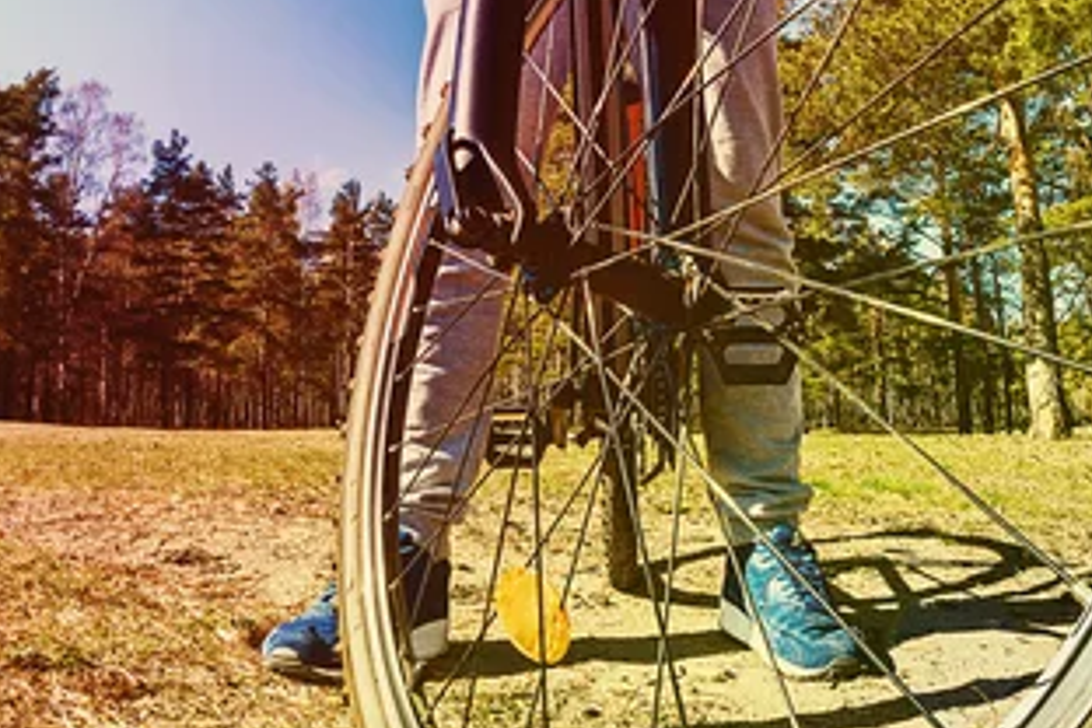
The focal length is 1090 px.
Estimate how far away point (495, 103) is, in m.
0.959
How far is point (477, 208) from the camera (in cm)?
96.0
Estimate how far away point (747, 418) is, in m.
1.252
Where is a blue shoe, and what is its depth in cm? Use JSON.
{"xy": [320, 621], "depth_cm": 117.2}
